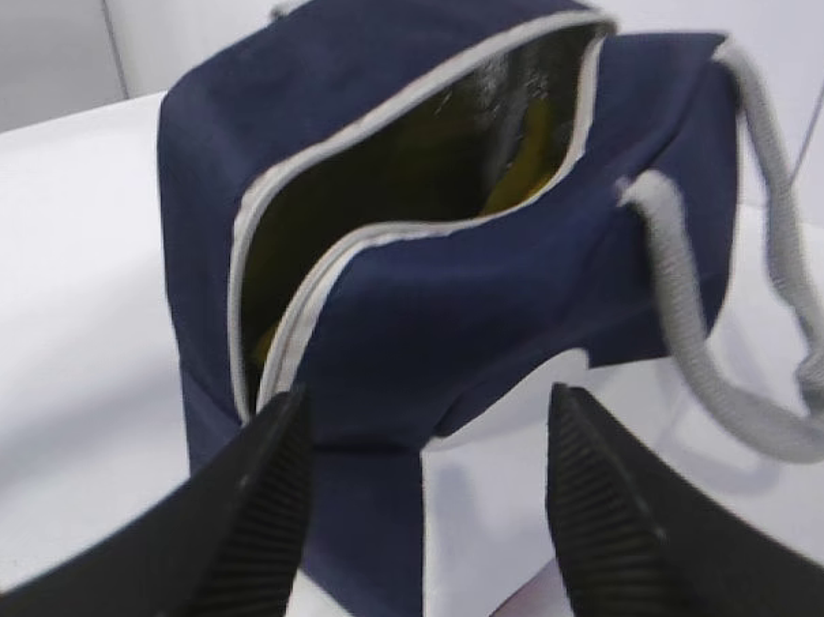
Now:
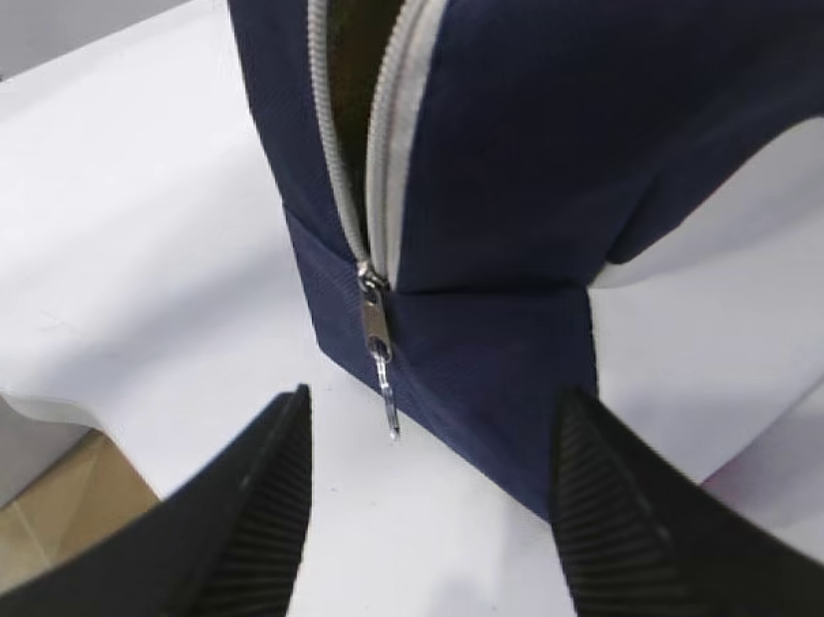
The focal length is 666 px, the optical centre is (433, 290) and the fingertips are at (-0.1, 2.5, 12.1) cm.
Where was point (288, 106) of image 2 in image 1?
[201, 303]
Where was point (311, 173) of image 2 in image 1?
[213, 354]
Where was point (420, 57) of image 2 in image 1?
[310, 315]
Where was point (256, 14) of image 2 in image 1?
[186, 238]
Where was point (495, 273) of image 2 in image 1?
[352, 439]
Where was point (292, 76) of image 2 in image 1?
[209, 289]
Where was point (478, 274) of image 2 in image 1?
[339, 440]
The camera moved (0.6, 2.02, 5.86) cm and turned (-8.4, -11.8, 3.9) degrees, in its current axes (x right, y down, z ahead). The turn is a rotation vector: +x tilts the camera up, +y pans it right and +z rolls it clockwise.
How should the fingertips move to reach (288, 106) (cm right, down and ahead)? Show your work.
Match in image 1: (201, 303)
Lens distortion: small
With the camera's turn undone = (201, 303) rotated by (8.4, 11.8, -3.9) degrees = (344, 217)
Disparity in y = 217 - 106 = 111 px
Pixels from centre = 217 - 290 = -73 px
Depth = (focal length * move down - pixels from centre * move ahead) / disparity = (666 * 2.02 - (-73) * 5.86) / 111 = (1345.32 - (-427.78)) / 111 = 1773.1 / 111 = 16.0 cm
Right of the camera = (x - centre x) * depth / focal length = (288 - 433) * 16.0 / 666 = -3.5 cm
Down from the camera = (y - centre y) * depth / focal length = (106 - 290) * 16.0 / 666 = -4.4 cm
From the fingertips = (right, down, depth) - fingertips = (-3.5, -4.4, 16.0) - (-0.1, 2.5, 12.1) = (-3.4, -6.9, 3.9) cm
Between the fingers? no
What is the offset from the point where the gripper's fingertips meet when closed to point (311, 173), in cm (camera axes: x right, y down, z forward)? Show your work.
Match in image 1: (213, 354)
Lens distortion: small
With the camera's turn undone = (213, 354) rotated by (8.4, 11.8, -3.9) degrees = (359, 265)
Disparity in y = 265 - 173 = 92 px
Pixels from centre = 265 - 290 = -25 px
Depth = (focal length * move down - pixels from centre * move ahead) / disparity = (666 * 2.02 - (-25) * 5.86) / 92 = (1345.32 - (-146.5)) / 92 = 1491.82 / 92 = 16.2 cm
Right of the camera = (x - centre x) * depth / focal length = (311 - 433) * 16.2 / 666 = -3.0 cm
Down from the camera = (y - centre y) * depth / focal length = (173 - 290) * 16.2 / 666 = -2.8 cm
From the fingertips = (right, down, depth) - fingertips = (-3.0, -2.8, 16.2) - (-0.1, 2.5, 12.1) = (-2.9, -5.3, 4.1) cm
Between the fingers? no
